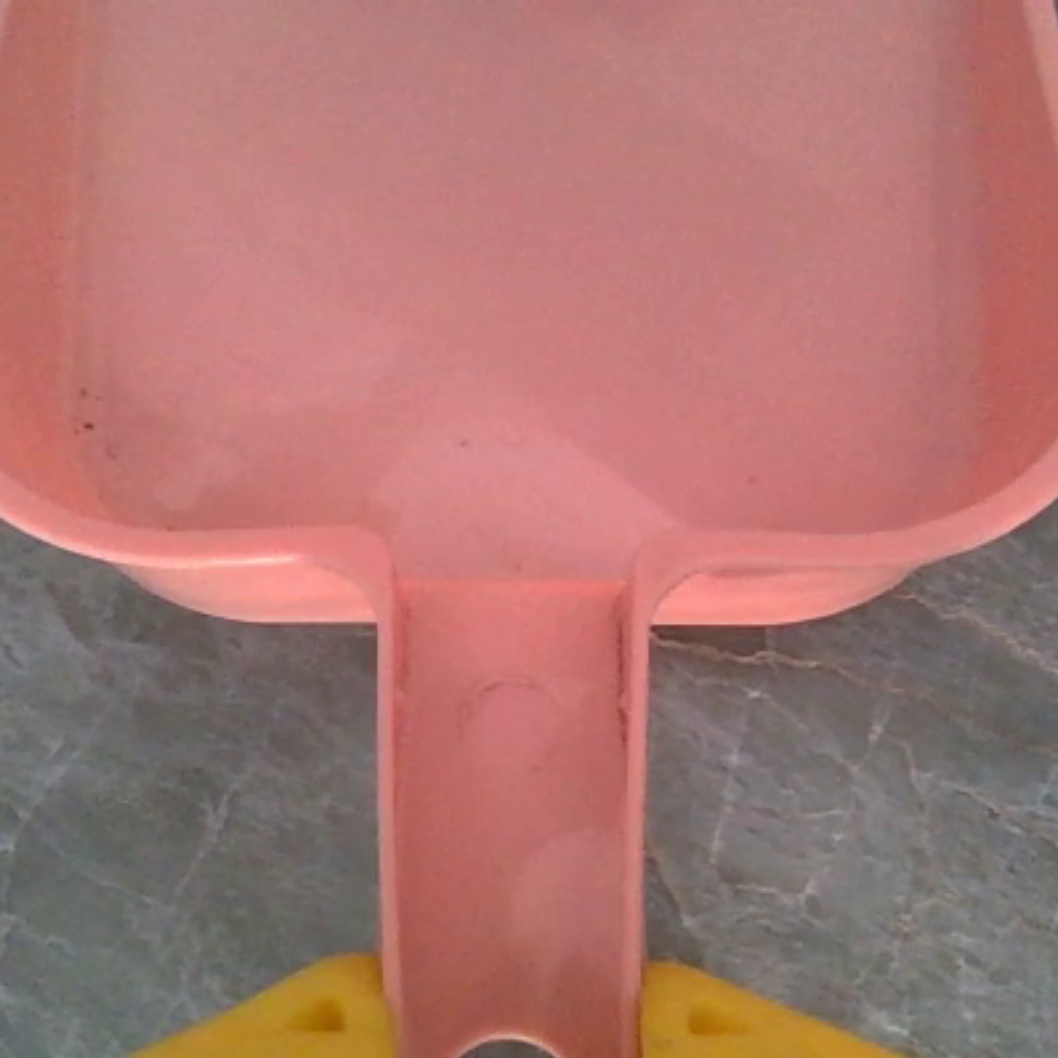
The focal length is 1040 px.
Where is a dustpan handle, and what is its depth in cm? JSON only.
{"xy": [511, 703], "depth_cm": 10.1}
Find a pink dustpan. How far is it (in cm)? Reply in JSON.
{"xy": [501, 330], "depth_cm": 14.3}
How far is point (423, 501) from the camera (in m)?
0.14
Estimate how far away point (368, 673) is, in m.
0.14
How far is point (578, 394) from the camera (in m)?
0.14
